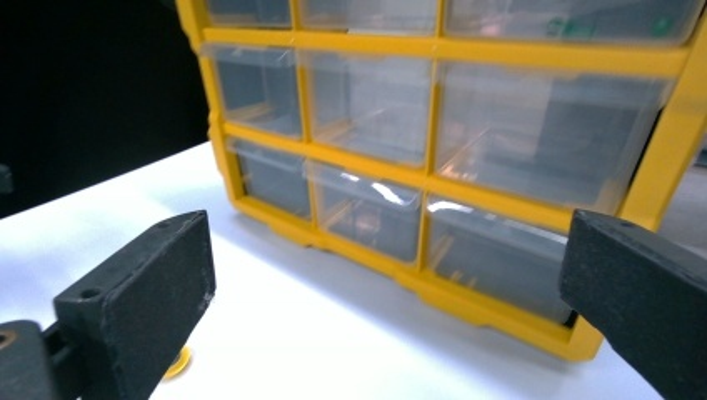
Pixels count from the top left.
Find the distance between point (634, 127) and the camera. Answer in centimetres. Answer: I'd estimate 18.3 cm.
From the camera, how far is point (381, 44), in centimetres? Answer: Its depth is about 24.2 cm.
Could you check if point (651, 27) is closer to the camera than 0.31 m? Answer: Yes.
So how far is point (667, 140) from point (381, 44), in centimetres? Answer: Best guess: 16.8 cm.
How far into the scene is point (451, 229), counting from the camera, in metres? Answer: The camera is 0.282 m from point (451, 229).
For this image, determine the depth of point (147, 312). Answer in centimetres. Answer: It's roughly 6.8 cm from the lens.
